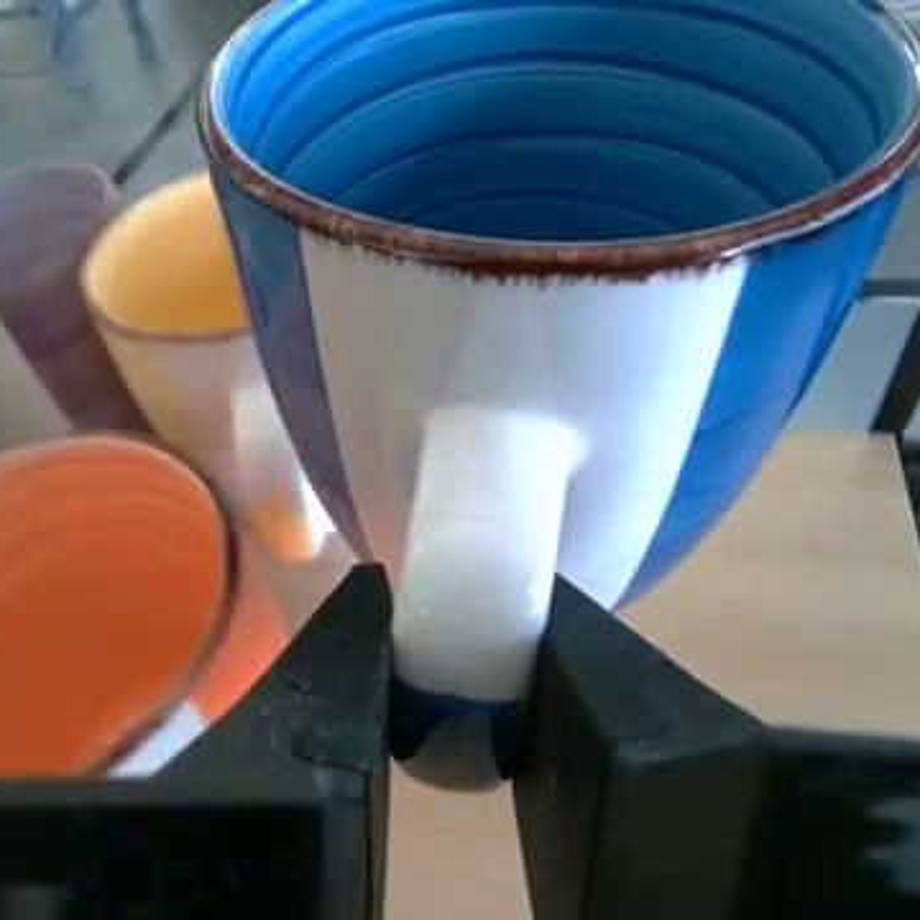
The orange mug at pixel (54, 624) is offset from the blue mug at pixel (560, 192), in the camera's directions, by 103 mm left, 84 mm down and 38 mm forward.
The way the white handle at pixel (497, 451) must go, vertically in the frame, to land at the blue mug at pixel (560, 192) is up.
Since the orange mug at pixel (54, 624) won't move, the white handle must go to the left in the image to meet it.
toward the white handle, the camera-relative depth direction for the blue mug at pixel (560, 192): closer
